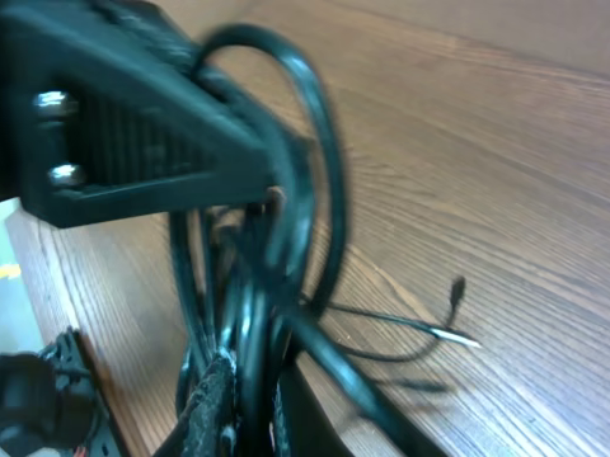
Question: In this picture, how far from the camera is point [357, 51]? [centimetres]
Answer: 73 cm

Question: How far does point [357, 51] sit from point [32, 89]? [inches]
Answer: 28 in

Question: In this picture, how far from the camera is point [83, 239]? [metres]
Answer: 0.70 m

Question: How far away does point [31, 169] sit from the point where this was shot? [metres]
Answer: 0.11 m

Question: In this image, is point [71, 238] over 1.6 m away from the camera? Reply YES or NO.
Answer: NO

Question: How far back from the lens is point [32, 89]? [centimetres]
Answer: 10 cm

